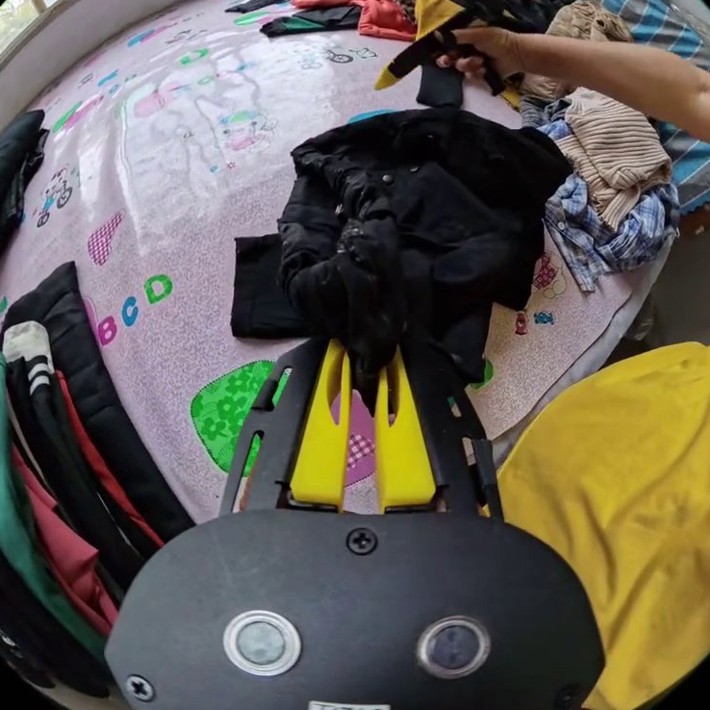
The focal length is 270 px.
Point (570, 196) lies at roughly 31.9 centimeters from the camera.
Point (299, 337) lies at roughly 29.3 centimeters from the camera.
Point (277, 304) lies at roughly 29.2 centimeters from the camera.
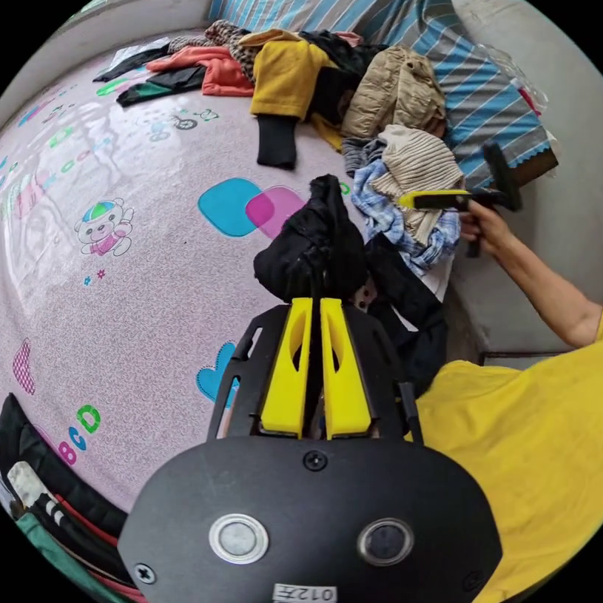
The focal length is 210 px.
Point (209, 405) lies at roughly 24.1 centimeters from the camera.
Point (157, 222) lies at roughly 26.7 centimeters from the camera.
Point (367, 469) lies at roughly 4.3 centimeters from the camera.
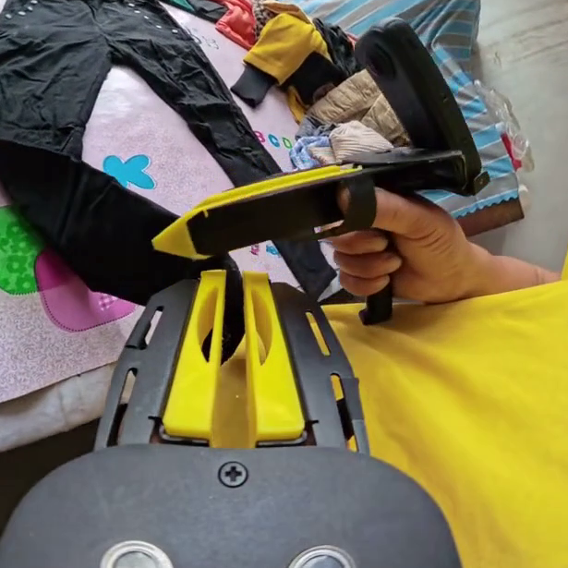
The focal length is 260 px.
Point (184, 147) lies at roughly 39.1 centimeters from the camera.
Point (260, 423) lies at roughly 6.5 centimeters from the camera.
Point (133, 99) lies at roughly 32.8 centimeters from the camera.
